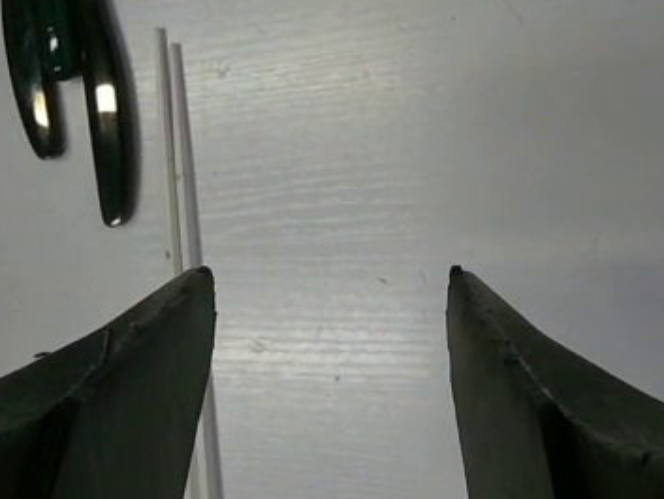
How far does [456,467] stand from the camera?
0.891 feet

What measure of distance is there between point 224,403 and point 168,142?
0.342ft

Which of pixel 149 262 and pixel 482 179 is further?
pixel 149 262

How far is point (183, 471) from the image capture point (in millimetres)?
127

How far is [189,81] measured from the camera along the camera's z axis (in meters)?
0.28

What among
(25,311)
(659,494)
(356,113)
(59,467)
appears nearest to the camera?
(659,494)

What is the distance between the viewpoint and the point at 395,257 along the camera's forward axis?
0.876 ft

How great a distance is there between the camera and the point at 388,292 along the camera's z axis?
27.0 centimetres

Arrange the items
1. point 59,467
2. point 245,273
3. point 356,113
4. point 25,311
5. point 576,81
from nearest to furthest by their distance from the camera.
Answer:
point 59,467
point 576,81
point 356,113
point 245,273
point 25,311

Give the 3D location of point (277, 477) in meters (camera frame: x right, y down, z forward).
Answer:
(-0.021, 0.088, 0.293)

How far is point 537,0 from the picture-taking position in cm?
24.0

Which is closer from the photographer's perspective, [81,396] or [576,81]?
[81,396]

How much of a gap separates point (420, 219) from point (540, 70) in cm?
6.6

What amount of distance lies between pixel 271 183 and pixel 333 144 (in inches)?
1.11

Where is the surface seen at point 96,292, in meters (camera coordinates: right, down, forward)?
(-0.095, 0.017, 0.304)

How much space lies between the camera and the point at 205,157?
11.11 inches

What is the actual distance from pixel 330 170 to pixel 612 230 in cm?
10.0

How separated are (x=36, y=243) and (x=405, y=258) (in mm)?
155

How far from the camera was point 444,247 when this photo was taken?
261 millimetres

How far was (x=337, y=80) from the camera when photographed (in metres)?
0.26

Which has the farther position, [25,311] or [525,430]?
[25,311]

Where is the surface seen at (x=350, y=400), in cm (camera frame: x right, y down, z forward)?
(0.7, 5.6, 28.0)

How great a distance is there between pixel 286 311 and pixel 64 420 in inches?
8.03
